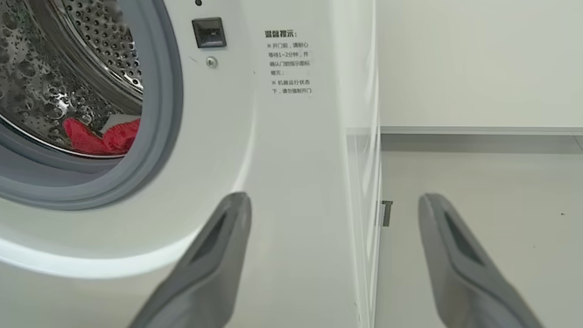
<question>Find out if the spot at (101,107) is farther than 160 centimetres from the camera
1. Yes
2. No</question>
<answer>2</answer>
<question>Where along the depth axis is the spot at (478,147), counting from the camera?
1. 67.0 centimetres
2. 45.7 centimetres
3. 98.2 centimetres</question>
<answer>3</answer>
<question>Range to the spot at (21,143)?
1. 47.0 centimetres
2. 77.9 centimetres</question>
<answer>1</answer>
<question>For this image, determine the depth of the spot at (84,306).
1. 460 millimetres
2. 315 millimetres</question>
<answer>1</answer>
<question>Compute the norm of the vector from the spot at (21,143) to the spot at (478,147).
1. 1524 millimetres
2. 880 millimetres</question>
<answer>2</answer>
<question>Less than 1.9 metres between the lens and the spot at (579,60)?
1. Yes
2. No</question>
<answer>1</answer>
